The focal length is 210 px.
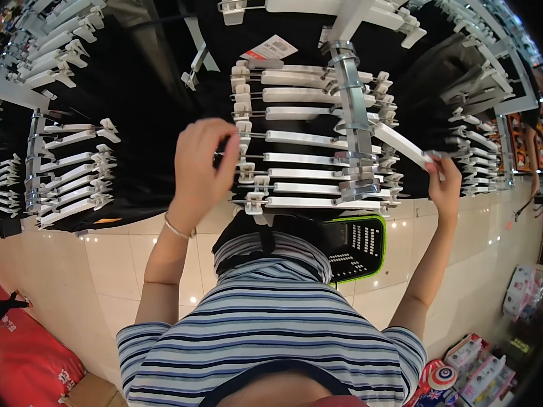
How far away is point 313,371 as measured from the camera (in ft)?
0.503

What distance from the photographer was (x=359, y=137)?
20.8cm

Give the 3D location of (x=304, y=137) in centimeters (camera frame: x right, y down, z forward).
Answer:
(4.8, -9.5, 29.2)

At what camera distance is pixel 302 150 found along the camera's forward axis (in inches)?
13.75

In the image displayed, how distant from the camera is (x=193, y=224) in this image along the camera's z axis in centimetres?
25.0

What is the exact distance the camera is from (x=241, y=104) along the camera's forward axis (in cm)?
29.1

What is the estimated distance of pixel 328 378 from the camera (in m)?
0.146

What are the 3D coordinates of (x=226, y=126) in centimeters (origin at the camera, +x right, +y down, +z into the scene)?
(-5.2, -8.9, 22.8)

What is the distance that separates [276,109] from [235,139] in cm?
9.7

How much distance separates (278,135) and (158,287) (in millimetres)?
314

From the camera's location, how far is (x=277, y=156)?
0.924 feet

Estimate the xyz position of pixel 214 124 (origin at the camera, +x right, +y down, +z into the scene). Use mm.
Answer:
(-63, -90, 219)

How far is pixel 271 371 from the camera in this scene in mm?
154

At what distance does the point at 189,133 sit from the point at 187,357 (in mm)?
251

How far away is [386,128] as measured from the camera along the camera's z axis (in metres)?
0.255
